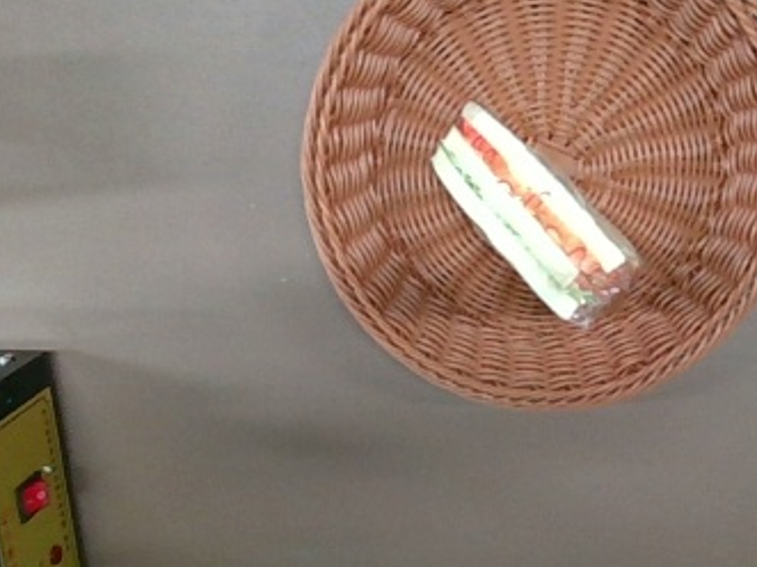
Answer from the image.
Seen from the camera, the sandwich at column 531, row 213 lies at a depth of 0.481 m.
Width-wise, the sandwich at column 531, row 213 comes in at 0.054 m.
